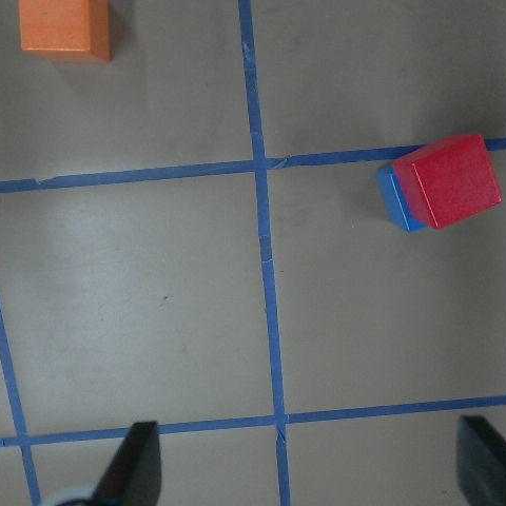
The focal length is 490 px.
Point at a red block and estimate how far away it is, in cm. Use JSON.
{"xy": [448, 179], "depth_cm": 32.7}
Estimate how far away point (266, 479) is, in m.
0.479
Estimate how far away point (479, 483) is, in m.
0.130
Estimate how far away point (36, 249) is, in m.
0.427
